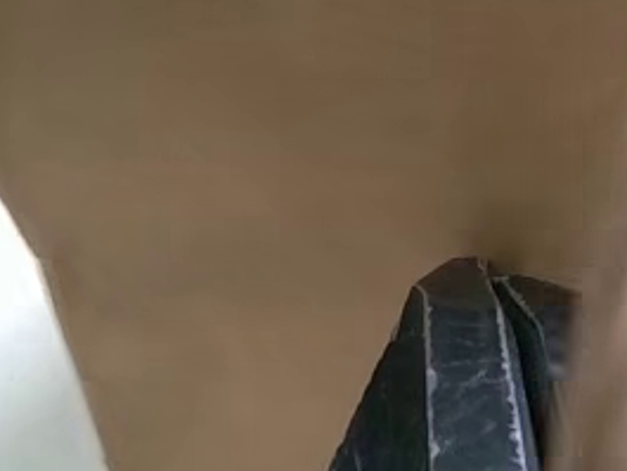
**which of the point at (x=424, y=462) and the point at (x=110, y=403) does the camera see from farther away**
Comparing how far the point at (x=424, y=462) and the point at (x=110, y=403) are from the camera, the farther is the point at (x=110, y=403).

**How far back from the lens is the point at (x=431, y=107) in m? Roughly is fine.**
In this image, the depth of the point at (x=431, y=107) is roughly 0.09 meters.

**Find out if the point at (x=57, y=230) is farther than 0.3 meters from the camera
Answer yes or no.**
No

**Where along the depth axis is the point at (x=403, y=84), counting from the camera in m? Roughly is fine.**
The camera is separated from the point at (x=403, y=84) by 0.09 meters.

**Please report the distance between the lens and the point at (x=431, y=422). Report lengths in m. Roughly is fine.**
The distance from the camera to the point at (x=431, y=422) is 0.07 meters.

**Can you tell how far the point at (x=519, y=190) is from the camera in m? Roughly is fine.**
From the viewpoint of this photo, the point at (x=519, y=190) is 0.09 meters away.

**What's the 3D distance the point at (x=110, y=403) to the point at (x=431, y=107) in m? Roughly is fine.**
The segment joining the point at (x=110, y=403) and the point at (x=431, y=107) has a length of 0.08 meters.

